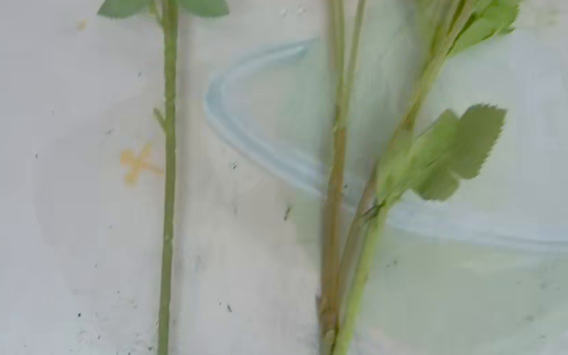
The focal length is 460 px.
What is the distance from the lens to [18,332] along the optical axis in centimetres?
20.7

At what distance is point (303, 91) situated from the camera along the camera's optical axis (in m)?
0.257

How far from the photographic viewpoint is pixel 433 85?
26.7 centimetres

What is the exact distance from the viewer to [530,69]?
0.278 meters

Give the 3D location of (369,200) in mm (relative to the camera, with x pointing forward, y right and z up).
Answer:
(230, 42, -10)

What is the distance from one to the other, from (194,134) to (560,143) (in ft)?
0.682

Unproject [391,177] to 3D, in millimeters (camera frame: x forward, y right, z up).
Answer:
(225, 52, 0)

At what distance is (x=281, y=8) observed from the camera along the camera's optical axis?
270 millimetres

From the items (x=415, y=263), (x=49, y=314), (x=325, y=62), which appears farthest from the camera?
(x=325, y=62)

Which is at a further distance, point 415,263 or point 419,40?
point 419,40

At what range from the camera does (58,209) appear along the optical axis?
22.5cm

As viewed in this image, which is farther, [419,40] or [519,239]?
[419,40]

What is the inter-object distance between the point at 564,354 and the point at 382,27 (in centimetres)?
19.0

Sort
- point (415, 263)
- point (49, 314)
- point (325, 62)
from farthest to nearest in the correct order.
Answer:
point (325, 62) > point (415, 263) > point (49, 314)

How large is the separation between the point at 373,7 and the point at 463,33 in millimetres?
53

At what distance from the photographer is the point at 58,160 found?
231 mm

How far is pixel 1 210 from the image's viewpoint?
221 mm

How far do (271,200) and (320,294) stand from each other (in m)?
0.050

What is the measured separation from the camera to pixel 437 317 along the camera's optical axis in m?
0.231

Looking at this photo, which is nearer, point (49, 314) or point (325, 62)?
point (49, 314)

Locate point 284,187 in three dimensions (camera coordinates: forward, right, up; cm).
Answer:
(24.0, 0.0, -0.5)

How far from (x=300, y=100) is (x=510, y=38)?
13.8 cm

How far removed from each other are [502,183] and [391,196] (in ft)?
0.243
